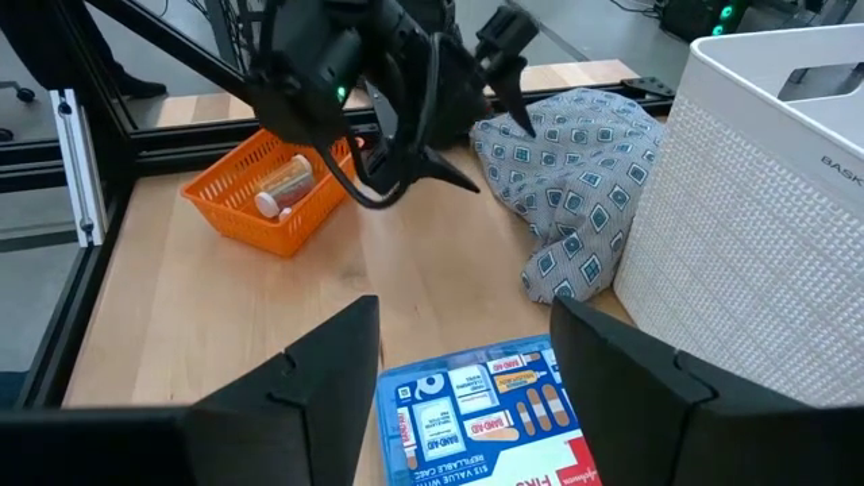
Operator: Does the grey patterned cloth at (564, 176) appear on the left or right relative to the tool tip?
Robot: Right.
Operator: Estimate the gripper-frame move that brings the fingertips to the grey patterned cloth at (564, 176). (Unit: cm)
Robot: You'd move 11.1 centimeters to the right, 2.7 centimeters down and 29.5 centimeters forward.
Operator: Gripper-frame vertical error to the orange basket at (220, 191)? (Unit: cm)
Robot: For the arm to point straight at the orange basket at (220, 191), its up/down shift in the gripper frame is 4.8 centimeters down.
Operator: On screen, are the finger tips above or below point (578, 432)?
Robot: The finger tips appear above point (578, 432) in the picture.
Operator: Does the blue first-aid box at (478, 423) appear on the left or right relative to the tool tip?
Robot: Right.
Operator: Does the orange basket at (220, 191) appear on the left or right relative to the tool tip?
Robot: Left.
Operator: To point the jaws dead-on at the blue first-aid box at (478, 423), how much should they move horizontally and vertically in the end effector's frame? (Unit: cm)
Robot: The sideways and vertical offset from the gripper's axis to the blue first-aid box at (478, 423) is 2.0 centimeters to the right and 14.7 centimeters down.
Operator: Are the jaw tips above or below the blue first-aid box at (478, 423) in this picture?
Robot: In the picture, the jaw tips are above the blue first-aid box at (478, 423).
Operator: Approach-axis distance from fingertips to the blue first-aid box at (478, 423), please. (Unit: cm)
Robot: About 12.1 centimeters, forward only.
